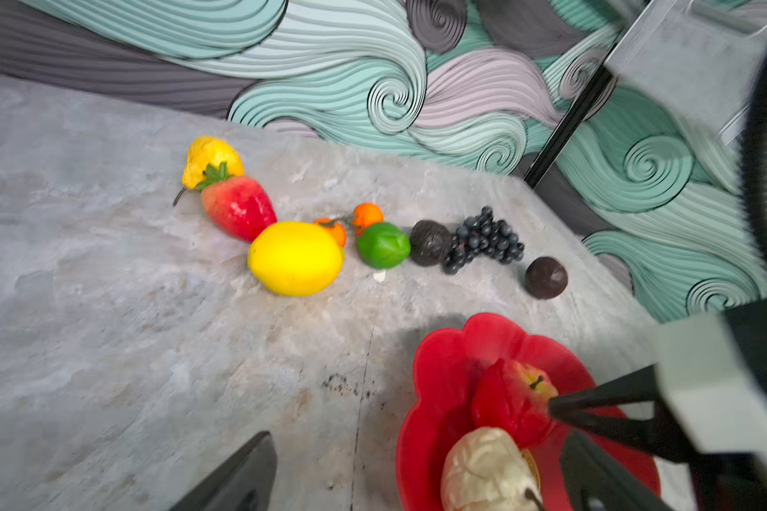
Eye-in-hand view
Prompt: Distance between end-effector fingertips and the dark fruit located at 546,278 in millimetres?
Response: 398

Prompt: How far must I translate sideways so my jaws align with the lemon located at 296,256 in millimetres?
Response: left 106

Prompt: Along the gripper's pointing direction, how far is the fingertip plane from the lemon located at 296,256 in millimetres?
Response: 184

